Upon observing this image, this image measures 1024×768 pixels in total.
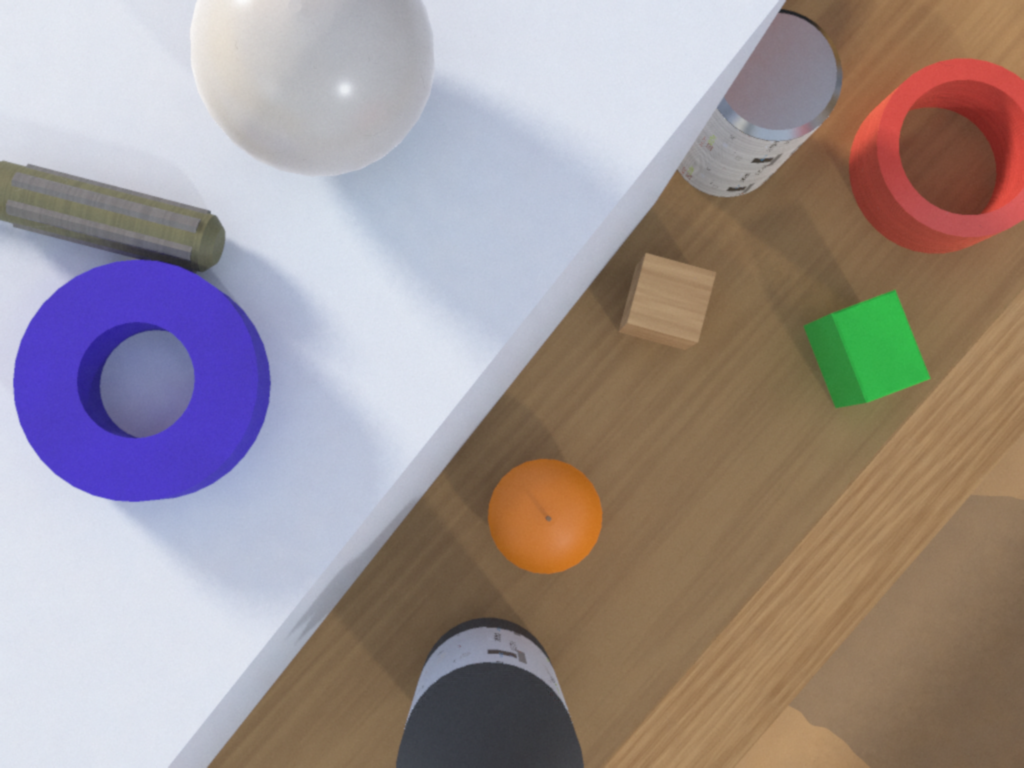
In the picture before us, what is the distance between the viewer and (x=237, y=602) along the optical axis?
32.6 cm

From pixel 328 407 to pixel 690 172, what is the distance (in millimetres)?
373

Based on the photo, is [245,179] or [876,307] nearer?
[245,179]

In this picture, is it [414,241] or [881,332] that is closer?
[414,241]

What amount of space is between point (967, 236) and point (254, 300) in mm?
436

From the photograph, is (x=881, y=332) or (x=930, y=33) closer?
(x=881, y=332)

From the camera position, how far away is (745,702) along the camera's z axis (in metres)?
1.50

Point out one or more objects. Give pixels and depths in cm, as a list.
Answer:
- ball [313,77]: 27.7 cm

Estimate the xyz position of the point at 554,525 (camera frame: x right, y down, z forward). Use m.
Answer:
(0.022, 0.074, 0.593)

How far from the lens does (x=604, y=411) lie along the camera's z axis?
65.6 centimetres

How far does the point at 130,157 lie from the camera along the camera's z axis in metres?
0.34

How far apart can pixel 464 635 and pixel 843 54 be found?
1.324 ft

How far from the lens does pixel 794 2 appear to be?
2.221ft

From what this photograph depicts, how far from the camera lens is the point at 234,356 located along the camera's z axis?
1.026 feet

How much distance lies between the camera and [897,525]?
152.8 centimetres

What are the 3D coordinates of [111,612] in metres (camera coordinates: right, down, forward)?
(-0.115, 0.065, 0.325)

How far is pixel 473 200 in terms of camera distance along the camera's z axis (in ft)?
1.10

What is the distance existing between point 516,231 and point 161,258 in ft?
0.34
